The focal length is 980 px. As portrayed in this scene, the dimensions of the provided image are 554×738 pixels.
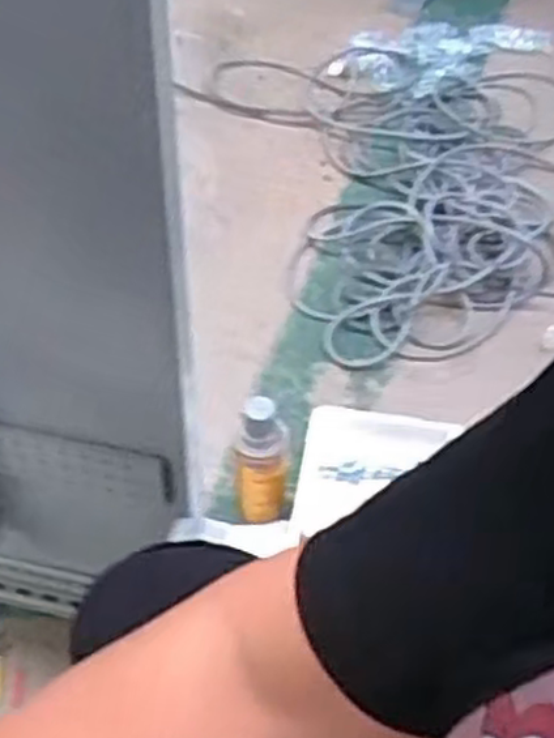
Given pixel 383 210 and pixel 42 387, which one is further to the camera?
pixel 383 210

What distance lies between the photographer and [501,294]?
1329 millimetres

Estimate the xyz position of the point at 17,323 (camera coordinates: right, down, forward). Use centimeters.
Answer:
(-19.9, -3.5, 75.9)

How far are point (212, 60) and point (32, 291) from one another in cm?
109.7

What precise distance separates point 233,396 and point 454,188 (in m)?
0.49

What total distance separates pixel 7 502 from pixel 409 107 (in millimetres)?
1016

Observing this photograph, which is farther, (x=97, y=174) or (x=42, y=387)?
(x=42, y=387)

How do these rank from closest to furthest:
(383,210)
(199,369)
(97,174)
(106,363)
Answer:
(97,174)
(106,363)
(199,369)
(383,210)

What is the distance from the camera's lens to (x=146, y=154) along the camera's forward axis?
0.69 metres

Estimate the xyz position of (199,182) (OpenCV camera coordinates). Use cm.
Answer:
(-11.3, -26.9, 145.2)

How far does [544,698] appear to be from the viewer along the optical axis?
25.0 centimetres

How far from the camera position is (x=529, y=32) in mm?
1835

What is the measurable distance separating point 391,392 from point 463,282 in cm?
19.8

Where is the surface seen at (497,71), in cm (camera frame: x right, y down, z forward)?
(37.7, -50.7, 173.4)

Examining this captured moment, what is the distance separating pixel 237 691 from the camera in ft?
1.17

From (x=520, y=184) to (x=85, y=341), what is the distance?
3.018 ft

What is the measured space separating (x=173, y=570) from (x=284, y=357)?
567mm

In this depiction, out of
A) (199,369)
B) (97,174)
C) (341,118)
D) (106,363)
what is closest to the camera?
(97,174)

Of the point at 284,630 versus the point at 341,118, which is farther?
the point at 341,118

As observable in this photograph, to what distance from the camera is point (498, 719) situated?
0.27m

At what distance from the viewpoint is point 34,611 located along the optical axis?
3.263ft

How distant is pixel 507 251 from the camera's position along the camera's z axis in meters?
1.35

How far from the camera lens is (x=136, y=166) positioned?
2.287 ft
